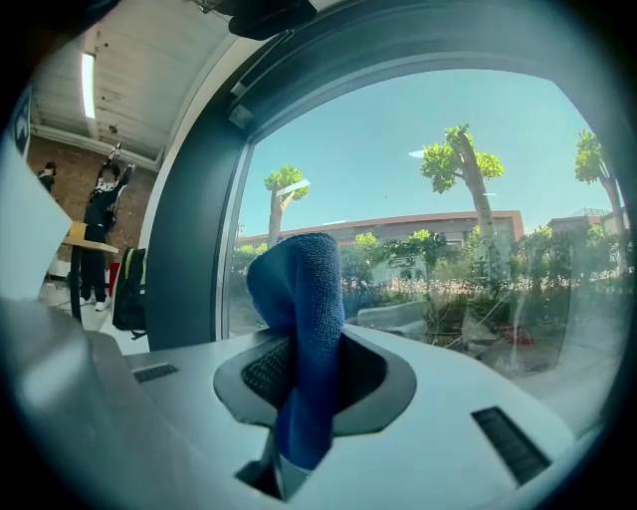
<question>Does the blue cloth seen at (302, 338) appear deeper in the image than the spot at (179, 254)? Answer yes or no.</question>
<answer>No</answer>
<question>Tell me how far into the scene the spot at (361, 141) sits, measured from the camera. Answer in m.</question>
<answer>About 0.179m</answer>
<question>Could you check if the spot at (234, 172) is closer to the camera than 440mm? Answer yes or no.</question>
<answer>Yes</answer>
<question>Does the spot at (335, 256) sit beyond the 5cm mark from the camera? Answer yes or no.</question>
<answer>Yes</answer>
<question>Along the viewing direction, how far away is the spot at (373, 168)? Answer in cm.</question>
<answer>About 17.2cm</answer>
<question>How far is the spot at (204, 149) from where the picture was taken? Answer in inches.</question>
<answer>About 8.1in</answer>
